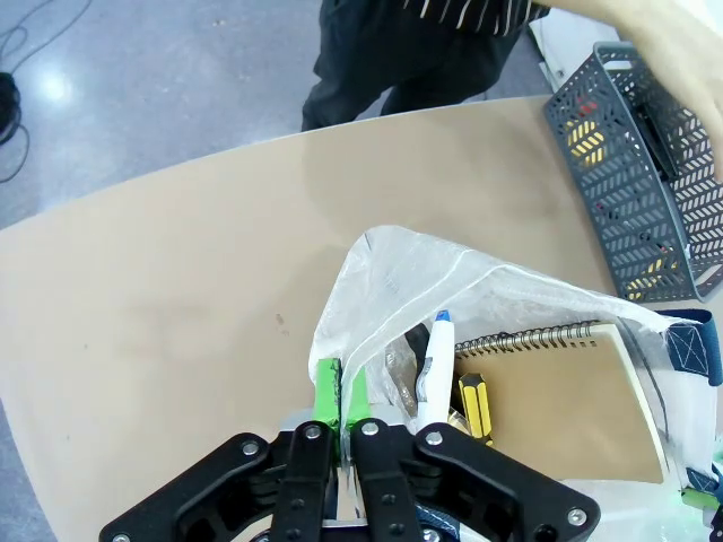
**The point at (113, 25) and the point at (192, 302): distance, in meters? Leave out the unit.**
1.693

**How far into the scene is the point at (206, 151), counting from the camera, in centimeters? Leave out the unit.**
126.9

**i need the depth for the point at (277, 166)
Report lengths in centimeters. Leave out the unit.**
38.0

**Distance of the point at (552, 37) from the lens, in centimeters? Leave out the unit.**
145.0

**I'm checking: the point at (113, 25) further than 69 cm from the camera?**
yes

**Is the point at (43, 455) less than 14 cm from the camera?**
no

